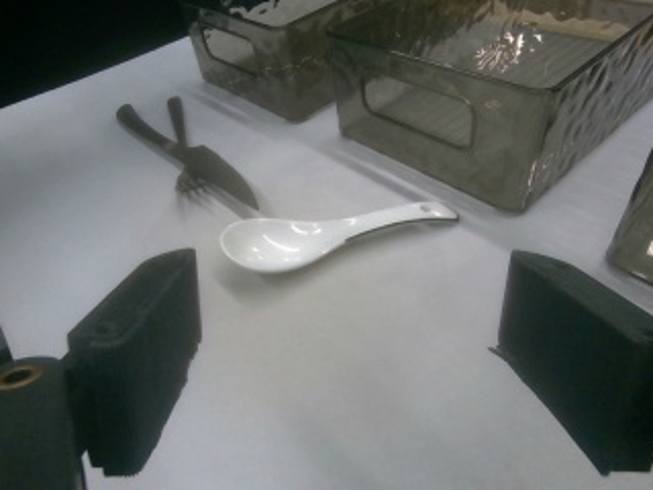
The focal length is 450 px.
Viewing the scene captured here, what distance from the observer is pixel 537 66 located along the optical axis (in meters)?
0.379

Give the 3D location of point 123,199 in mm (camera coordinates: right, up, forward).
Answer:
(-146, 33, 313)

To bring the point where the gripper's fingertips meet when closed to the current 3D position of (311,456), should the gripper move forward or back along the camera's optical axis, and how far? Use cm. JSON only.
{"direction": "forward", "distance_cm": 6.3}

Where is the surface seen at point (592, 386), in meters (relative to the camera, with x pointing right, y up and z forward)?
(0.045, -0.024, 0.076)

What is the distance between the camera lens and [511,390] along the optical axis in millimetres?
187

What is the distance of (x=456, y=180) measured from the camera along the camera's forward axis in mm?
273

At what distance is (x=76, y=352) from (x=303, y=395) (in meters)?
0.143

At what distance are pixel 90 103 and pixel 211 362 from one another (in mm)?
349

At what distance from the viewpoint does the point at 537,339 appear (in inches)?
3.52

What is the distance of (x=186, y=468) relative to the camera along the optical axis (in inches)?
6.97

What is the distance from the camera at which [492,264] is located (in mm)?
235

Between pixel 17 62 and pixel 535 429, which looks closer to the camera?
pixel 535 429

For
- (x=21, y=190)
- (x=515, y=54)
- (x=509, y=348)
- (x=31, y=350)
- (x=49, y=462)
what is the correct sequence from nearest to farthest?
(x=49, y=462) → (x=509, y=348) → (x=31, y=350) → (x=21, y=190) → (x=515, y=54)

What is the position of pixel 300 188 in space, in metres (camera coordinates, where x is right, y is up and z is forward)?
(-0.018, 0.038, 0.299)

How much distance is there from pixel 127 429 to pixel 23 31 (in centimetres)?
124.4

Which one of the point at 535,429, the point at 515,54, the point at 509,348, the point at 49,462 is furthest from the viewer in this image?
the point at 515,54

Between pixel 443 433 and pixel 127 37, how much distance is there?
1.213m

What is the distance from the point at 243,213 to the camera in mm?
290

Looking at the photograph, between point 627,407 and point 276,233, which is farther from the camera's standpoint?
point 276,233

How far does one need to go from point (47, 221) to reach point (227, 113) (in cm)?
17.0

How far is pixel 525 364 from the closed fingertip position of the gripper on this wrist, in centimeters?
4.5

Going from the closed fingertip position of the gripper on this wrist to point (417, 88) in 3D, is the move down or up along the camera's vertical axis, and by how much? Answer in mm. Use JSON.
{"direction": "up", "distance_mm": 96}

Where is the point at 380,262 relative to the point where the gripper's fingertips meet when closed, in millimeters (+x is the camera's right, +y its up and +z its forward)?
(25, -3, 133)

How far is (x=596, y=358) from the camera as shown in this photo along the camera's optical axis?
2.93 inches

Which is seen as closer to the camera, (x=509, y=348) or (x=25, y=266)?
(x=509, y=348)

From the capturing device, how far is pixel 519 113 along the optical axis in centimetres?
21.7

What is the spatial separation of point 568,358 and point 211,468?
148 mm
